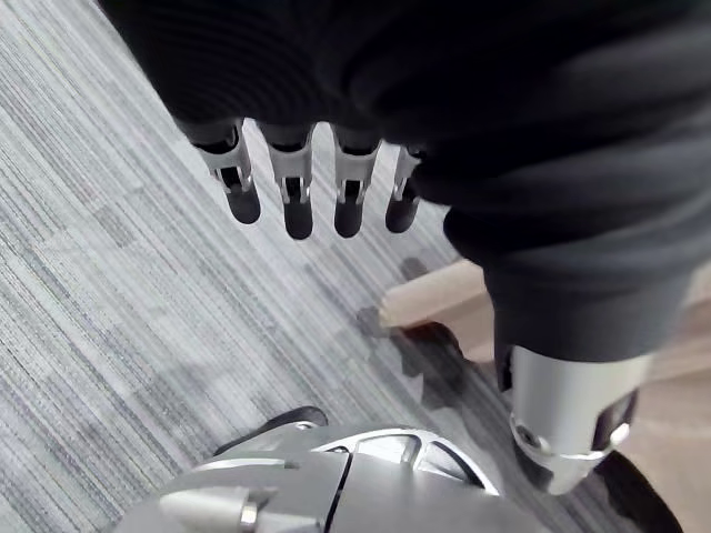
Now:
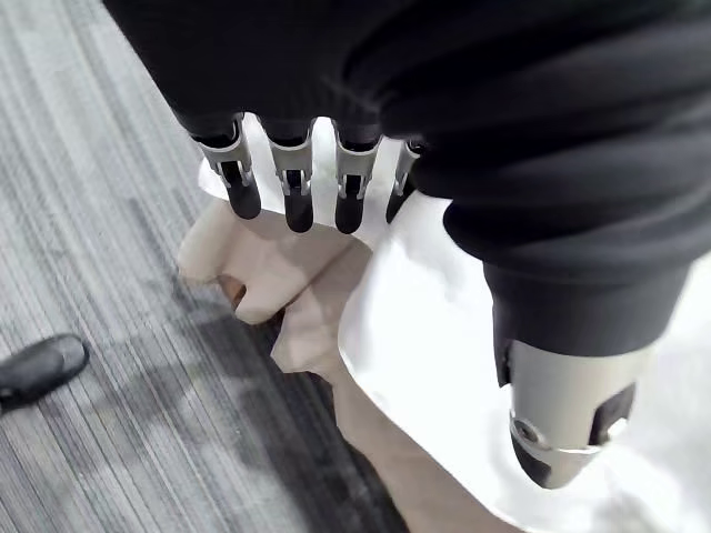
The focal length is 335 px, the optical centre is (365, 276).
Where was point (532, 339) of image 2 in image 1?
on the gripper
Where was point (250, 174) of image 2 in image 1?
on the gripper
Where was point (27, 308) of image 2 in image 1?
[263, 377]
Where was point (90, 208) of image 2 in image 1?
[281, 280]
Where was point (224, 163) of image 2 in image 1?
on the gripper
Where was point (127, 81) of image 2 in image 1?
hidden
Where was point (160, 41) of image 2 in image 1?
on the gripper
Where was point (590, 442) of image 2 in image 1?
on the gripper
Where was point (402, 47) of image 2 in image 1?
on the gripper
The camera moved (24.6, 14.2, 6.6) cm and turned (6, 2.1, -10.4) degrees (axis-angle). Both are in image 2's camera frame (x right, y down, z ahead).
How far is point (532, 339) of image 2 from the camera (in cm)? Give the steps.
Match in image 1: it moves with the camera, so can't triangulate
Estimated depth ≈ 6.4 cm
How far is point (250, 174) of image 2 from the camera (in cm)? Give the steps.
Match in image 1: it moves with the camera, so can't triangulate
Estimated depth ≈ 14.9 cm
